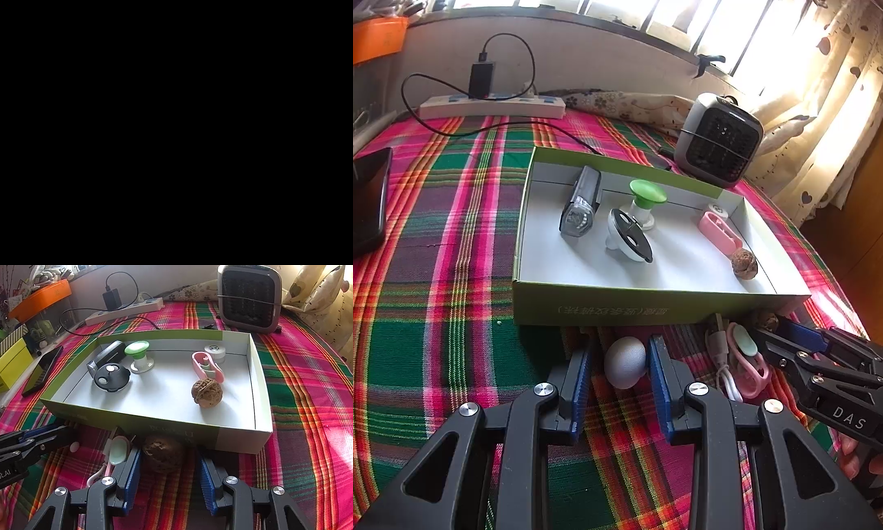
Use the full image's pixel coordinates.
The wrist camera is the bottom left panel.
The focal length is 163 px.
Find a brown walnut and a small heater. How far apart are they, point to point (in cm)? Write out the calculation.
Brown walnut: at (164, 456), depth ≈ 10.5 cm
Small heater: at (249, 297), depth ≈ 20.2 cm
Gap across the image ≈ 26.1 cm
Depth gap = 20.2 - 10.5 = 9.7 cm
Distance = √(gap across the image² + depth gap²) = √(26.1² + 9.7²) = 27.8 cm
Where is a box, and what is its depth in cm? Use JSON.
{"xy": [261, 390], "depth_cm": 12.4}
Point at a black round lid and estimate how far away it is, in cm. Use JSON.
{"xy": [112, 377], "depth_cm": 18.3}
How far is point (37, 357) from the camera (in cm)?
39.2
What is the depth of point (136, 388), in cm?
18.7
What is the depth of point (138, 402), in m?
0.172
